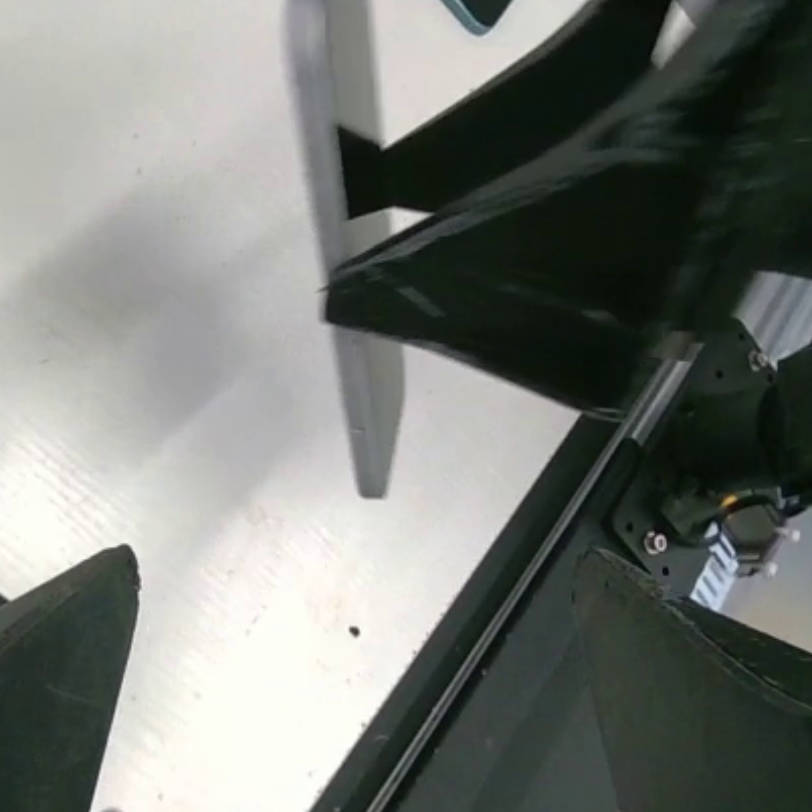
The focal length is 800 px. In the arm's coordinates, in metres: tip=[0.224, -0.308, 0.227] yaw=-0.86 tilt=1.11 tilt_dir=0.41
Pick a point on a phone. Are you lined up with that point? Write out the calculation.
Phone: at (481, 7)
Spot straight below the gripper: (101, 577)
Error right in the image ≈ 0.198 m
Error up in the image ≈ 0.332 m
Image right, in the arm's axes = (cos(yaw), sin(yaw)) = (cos(-0.86), sin(-0.86)) = (0.652, -0.758)
Image up, in the arm's axes = (-sin(yaw), cos(yaw)) = (0.758, 0.652)
Move = error right × image right + error up × image up = 0.198 × (0.652, -0.758) + 0.332 × (0.758, 0.652) = (0.381, 0.066) m
New position = tip + move = (0.224, -0.308) + (0.381, 0.066) = (0.605, -0.242) m
Distance to move = √(0.381² + 0.066²) = 0.387 m
Lined up (within 0.02 m)? 0.387 ≥ 0.02, so no
